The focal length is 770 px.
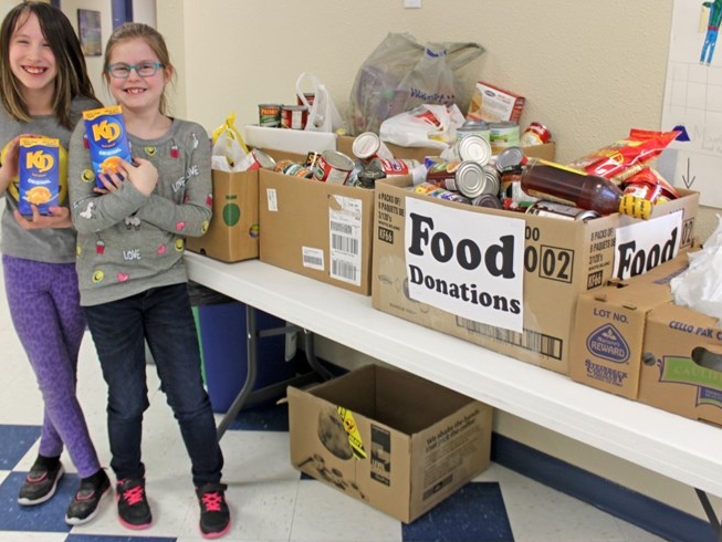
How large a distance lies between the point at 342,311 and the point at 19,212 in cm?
81

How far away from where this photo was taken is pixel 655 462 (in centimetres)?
110

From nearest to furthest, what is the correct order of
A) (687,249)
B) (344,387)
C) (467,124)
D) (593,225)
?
(593,225), (687,249), (467,124), (344,387)

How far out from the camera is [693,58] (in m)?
1.69

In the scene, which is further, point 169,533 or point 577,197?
point 169,533

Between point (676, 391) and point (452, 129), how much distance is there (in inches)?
42.5

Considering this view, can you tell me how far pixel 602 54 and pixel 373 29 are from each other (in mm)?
847

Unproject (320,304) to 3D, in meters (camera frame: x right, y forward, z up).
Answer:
(-0.09, 1.66, -0.07)

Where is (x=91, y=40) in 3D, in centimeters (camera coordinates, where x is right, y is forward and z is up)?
(-353, 1014, 302)

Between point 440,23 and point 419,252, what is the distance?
3.43ft

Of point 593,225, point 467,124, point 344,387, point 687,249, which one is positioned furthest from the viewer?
point 344,387

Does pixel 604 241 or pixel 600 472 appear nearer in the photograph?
pixel 604 241

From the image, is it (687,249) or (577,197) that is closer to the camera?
(577,197)

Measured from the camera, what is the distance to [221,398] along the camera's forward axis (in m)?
2.61

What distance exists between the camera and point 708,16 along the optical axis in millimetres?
1648

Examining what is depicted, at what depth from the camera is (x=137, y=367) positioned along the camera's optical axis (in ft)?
6.37

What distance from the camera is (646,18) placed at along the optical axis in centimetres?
176

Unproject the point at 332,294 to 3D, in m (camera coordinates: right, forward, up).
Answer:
(-0.06, 1.73, -0.05)

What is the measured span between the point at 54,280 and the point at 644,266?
136 cm

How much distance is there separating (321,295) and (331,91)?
1.14 meters

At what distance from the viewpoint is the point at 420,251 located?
4.81 ft

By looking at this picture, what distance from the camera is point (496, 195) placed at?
4.82ft

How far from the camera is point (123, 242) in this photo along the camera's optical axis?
1.80 m
